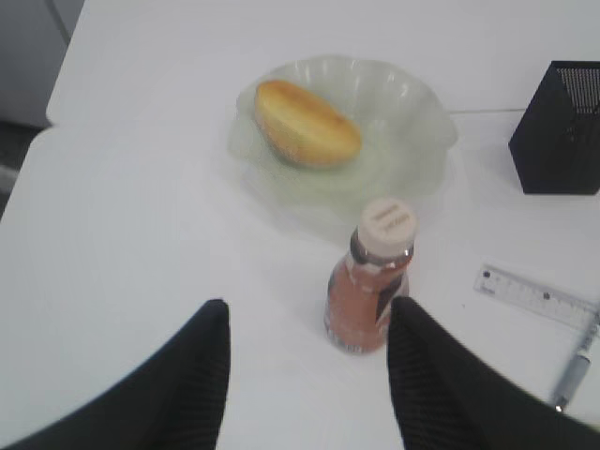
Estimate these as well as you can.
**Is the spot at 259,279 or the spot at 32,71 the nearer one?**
The spot at 259,279.

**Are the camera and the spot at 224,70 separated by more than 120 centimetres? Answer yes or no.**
No.

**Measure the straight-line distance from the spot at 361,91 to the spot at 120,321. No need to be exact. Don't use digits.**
Thirty-three centimetres.

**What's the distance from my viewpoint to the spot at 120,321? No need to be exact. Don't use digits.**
Thirty-nine centimetres.

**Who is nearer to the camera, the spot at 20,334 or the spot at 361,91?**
The spot at 20,334.

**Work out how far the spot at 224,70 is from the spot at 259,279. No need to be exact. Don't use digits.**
Twenty-nine centimetres.

